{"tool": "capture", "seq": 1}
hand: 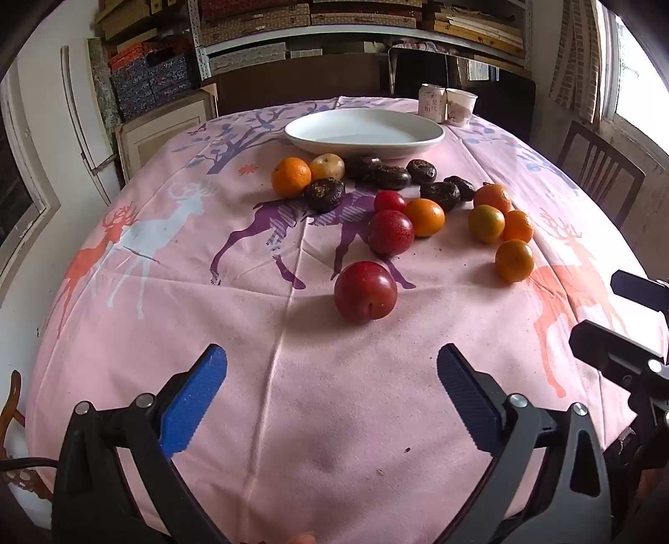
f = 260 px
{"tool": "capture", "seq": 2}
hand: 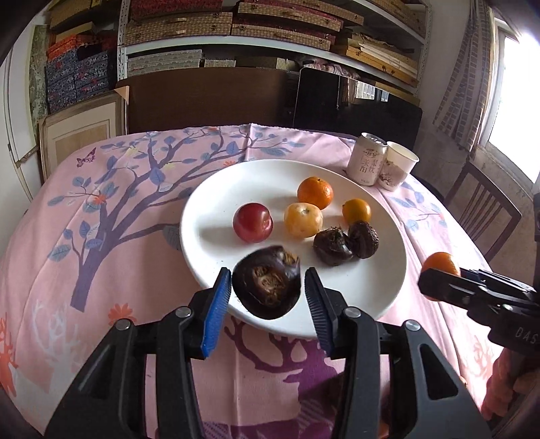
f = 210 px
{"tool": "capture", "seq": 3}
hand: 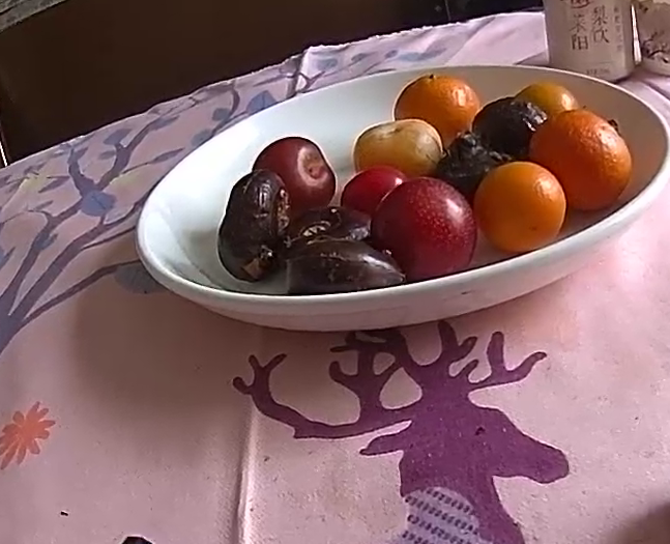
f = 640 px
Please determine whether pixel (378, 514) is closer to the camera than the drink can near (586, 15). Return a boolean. true
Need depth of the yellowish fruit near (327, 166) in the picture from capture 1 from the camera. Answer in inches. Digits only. 10.7
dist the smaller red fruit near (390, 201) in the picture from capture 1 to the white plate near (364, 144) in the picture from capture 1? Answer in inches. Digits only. 3.8
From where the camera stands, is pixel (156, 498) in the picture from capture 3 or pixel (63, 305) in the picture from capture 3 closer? pixel (156, 498) in the picture from capture 3
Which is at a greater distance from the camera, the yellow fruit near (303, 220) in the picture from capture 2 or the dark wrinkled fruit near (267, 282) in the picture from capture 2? yellow fruit
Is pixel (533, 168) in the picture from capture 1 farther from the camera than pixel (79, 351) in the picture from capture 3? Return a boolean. true
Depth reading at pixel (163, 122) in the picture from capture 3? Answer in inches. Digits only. 21.1
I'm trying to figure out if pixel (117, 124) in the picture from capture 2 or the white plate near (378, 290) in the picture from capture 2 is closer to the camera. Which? white plate near (378, 290) in the picture from capture 2
